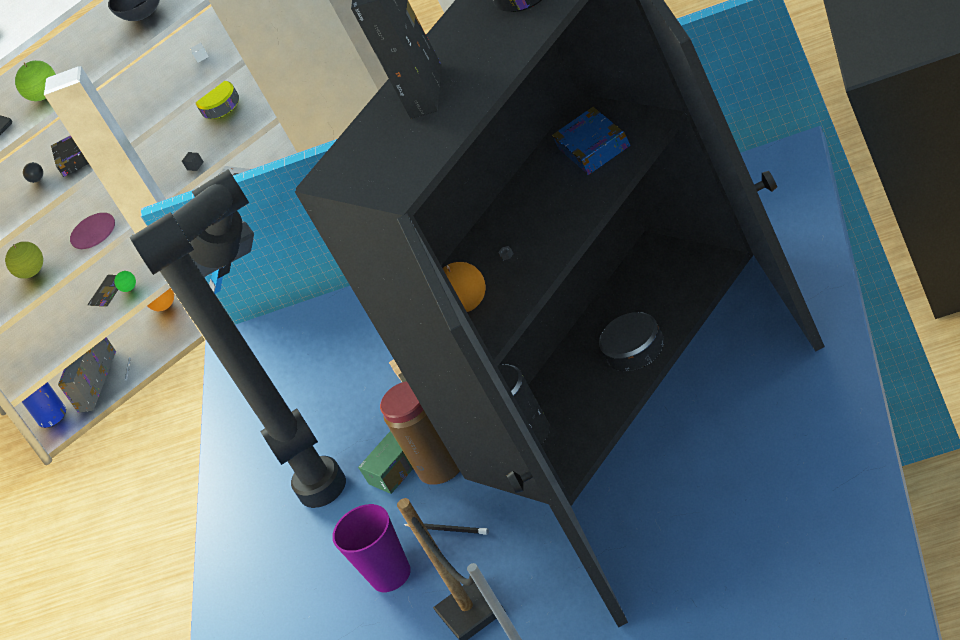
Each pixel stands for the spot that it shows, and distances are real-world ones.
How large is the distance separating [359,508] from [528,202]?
1.516 feet

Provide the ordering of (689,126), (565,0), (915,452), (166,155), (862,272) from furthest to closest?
(166,155) → (915,452) → (862,272) → (689,126) → (565,0)

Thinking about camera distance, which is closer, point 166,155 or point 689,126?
point 689,126

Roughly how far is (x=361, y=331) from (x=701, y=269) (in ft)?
1.763

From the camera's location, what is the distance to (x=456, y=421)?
344.7 centimetres

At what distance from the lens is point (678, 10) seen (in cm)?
550.6

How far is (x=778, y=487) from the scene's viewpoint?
3.334 metres

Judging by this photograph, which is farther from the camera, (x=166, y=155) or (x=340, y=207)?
(x=166, y=155)

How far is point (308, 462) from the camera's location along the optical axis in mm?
3604

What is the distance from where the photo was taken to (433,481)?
357.2 cm

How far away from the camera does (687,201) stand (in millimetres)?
3643

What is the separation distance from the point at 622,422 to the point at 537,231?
291 mm

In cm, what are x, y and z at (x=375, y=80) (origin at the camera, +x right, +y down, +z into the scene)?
(-18.8, -43.0, 470.6)

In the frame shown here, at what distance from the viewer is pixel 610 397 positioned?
3.553 meters

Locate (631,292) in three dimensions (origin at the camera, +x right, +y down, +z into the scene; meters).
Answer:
(0.213, -0.039, 3.686)

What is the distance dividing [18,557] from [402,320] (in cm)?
200.0

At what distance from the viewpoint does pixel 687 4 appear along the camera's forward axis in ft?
18.074
